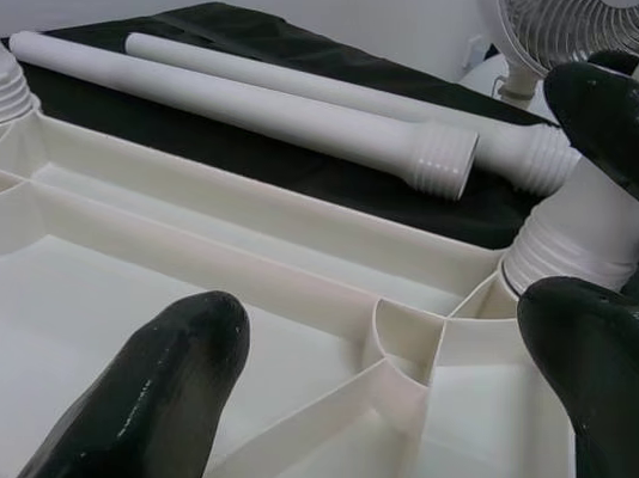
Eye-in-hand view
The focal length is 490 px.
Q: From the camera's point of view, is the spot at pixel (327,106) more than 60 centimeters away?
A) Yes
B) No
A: B
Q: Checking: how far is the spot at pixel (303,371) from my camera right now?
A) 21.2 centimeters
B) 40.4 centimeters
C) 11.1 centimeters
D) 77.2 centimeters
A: A
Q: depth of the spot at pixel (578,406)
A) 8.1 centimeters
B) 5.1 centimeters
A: A
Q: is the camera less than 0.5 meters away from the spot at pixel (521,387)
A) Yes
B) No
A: A
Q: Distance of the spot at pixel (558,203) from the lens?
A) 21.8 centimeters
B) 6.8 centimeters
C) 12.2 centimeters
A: A
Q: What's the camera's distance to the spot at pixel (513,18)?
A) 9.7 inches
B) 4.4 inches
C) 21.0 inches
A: C
